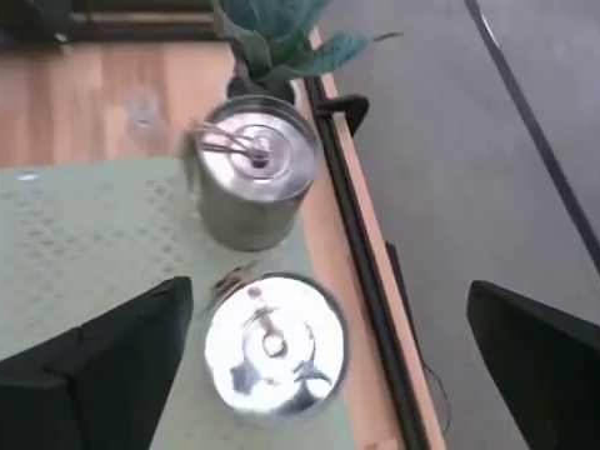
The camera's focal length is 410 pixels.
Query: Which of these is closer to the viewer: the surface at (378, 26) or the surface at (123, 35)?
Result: The surface at (123, 35).
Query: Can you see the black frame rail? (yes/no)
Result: Yes.
